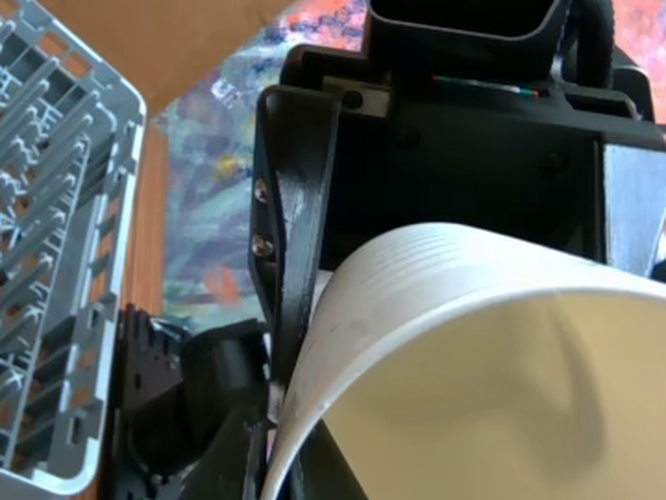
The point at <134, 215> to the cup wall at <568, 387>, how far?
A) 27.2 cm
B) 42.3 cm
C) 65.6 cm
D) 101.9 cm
C
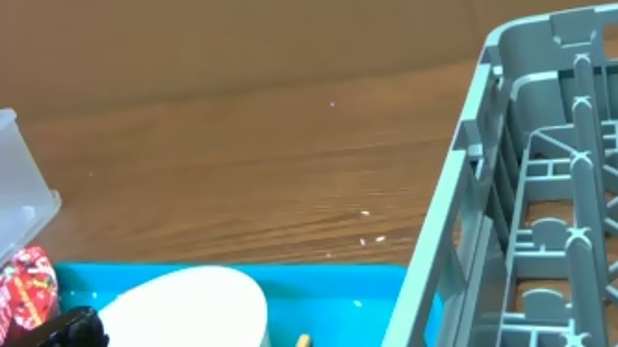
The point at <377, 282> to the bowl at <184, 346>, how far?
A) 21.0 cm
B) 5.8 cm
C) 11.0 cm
C
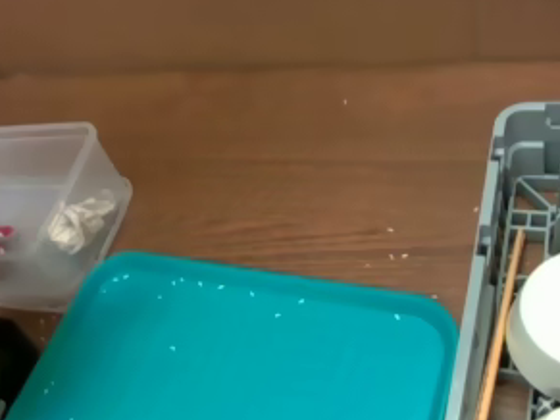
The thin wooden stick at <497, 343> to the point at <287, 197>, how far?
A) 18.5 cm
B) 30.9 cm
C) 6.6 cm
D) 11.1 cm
B
